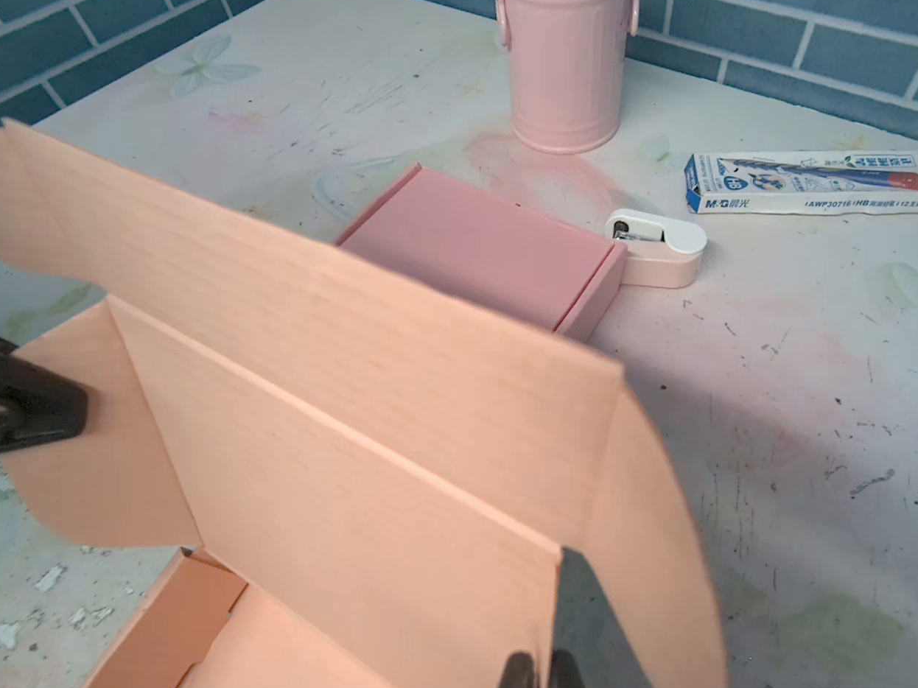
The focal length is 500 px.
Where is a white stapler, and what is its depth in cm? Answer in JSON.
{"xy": [666, 241], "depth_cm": 31.3}
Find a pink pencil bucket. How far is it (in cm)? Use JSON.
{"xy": [568, 15], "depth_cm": 33.0}
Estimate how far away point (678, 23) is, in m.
0.473
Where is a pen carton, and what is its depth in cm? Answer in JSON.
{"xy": [843, 180], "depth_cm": 35.4}
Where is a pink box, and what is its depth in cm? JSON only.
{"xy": [494, 254], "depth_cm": 28.9}
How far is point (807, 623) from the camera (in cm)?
22.2
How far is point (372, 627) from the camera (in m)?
0.152
